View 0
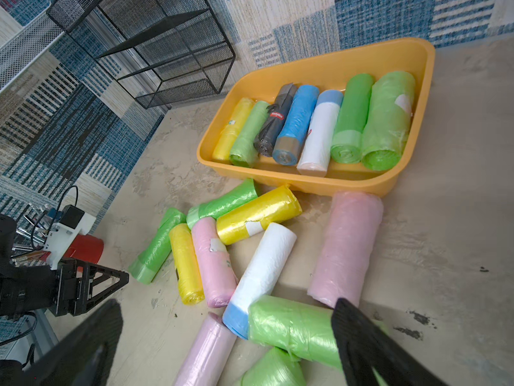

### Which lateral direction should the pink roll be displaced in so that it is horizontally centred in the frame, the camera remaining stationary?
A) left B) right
A

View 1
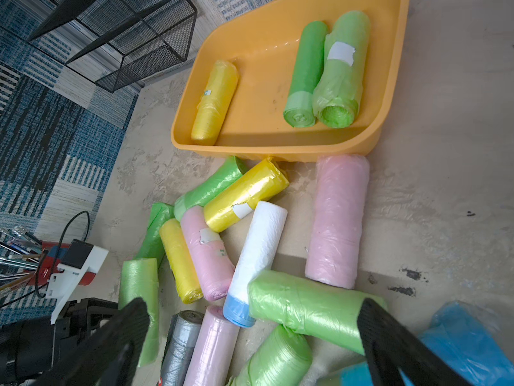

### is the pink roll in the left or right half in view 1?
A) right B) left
A

